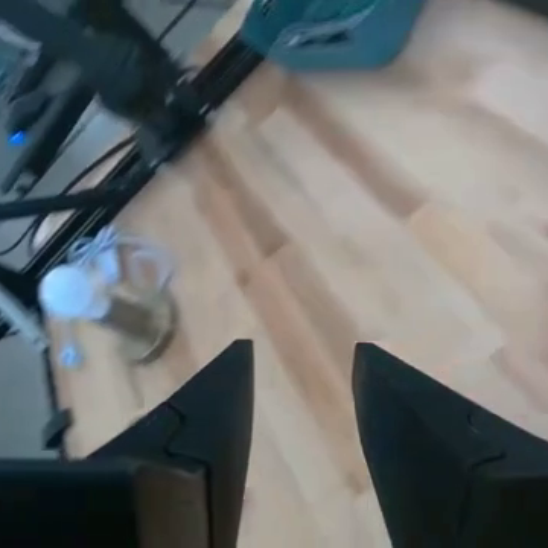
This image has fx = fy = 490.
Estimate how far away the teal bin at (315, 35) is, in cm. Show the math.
True size ≈ 20.6 cm
Edges: (241, 35), (408, 35)
Size in the image = 408 − 241 = 167 px
Depth = focal length × true size / size in the image = 490 × 20.6 / 167 = 60.4 cm
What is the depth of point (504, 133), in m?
0.447
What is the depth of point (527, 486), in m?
0.049
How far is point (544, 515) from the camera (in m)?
0.046
